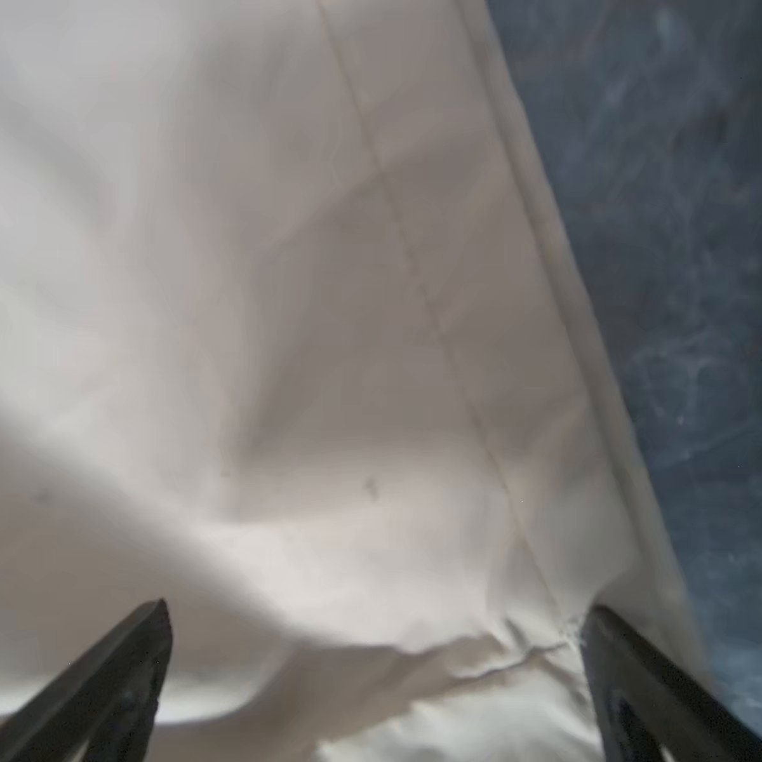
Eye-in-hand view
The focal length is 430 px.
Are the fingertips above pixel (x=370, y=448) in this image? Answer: no
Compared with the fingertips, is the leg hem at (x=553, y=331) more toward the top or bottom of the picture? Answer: top
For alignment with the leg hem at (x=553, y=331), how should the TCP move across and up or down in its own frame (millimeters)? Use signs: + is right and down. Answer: [+37, -56]
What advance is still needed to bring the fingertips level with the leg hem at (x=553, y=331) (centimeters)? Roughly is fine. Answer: 2
